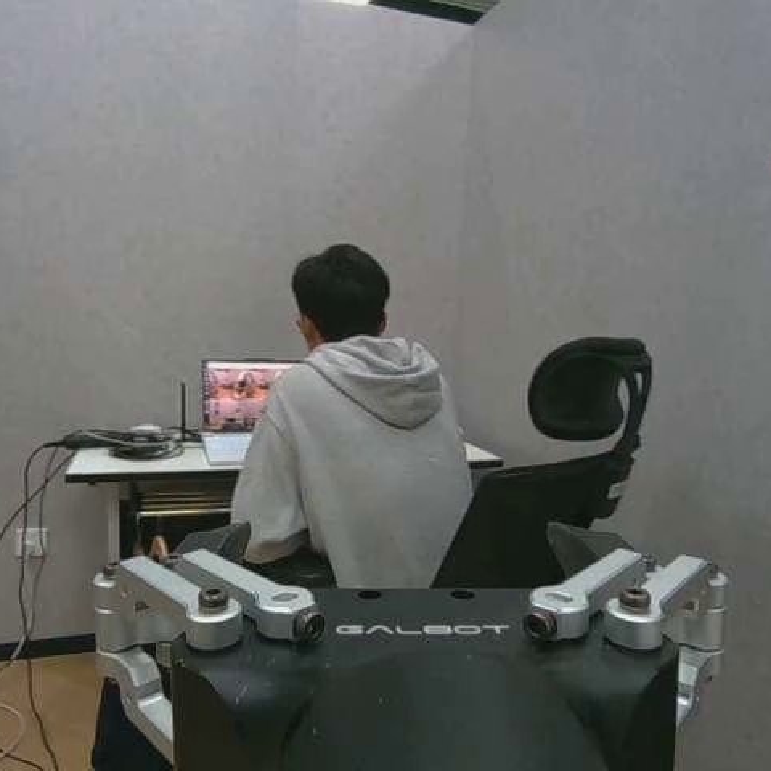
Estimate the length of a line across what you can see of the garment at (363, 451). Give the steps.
True span ≈ 42.2 cm
Endpoints: (333, 568), (394, 339)
Span in the image = √((394 − 333)² + (568 − 339)²) = 237 px
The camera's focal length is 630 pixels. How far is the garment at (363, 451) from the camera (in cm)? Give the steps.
Distance from the camera = focal length × true span / span in the image = 630 × 42.2 / 237 = 112.2 cm
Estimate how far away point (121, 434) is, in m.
1.82
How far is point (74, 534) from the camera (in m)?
2.01
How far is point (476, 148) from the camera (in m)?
2.19
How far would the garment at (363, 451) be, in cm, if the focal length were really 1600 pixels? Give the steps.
Distance from the camera = focal length × true span / span in the image = 1600 × 42.2 / 237 = 284.9 cm
